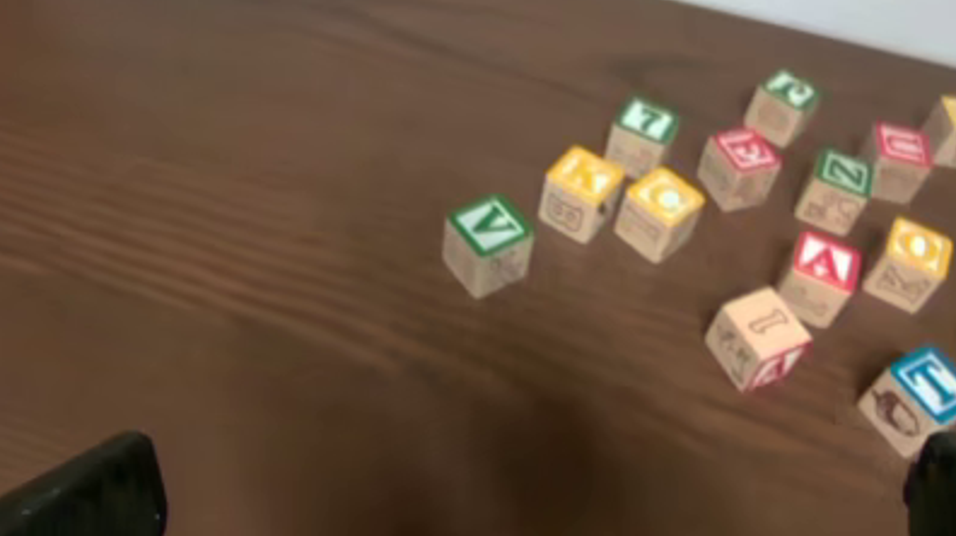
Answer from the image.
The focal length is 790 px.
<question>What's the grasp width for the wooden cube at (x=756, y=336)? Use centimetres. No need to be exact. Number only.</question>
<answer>4</answer>
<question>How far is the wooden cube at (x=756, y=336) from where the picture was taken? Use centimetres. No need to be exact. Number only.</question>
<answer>33</answer>
